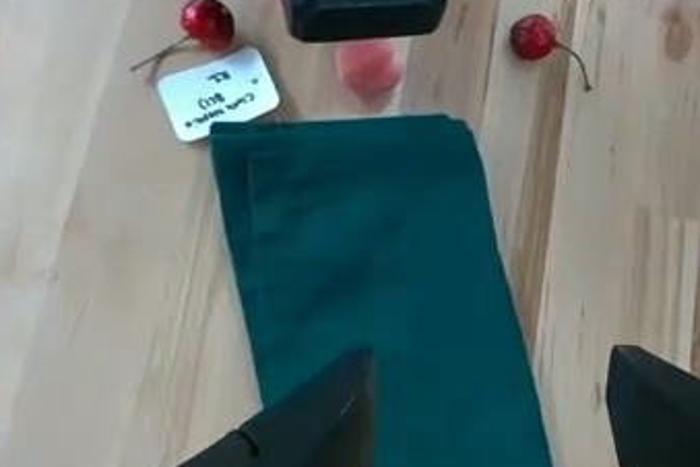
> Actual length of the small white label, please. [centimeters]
5.0cm, roughly.
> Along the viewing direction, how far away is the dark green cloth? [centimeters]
31.3cm.
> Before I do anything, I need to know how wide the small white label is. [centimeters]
Looks like 3.0cm.
